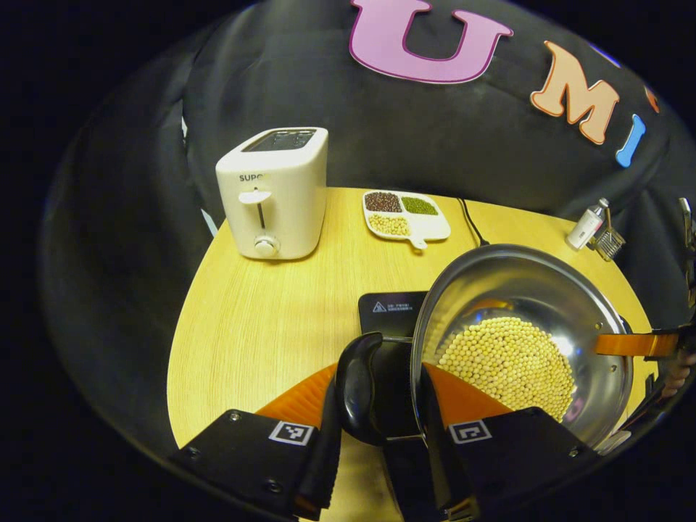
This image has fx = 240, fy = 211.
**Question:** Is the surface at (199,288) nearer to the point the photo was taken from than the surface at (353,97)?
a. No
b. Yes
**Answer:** b

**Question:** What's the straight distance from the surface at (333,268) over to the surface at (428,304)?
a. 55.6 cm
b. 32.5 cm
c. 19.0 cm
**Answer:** c

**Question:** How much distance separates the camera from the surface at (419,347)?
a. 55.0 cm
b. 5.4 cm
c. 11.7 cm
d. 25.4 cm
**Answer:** c

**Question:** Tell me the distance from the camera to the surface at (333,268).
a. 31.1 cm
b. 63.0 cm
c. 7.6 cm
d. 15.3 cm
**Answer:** a

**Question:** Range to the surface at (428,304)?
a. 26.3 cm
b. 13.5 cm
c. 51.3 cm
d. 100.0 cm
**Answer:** b

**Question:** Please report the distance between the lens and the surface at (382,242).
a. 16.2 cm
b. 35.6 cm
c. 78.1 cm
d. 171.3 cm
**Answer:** b

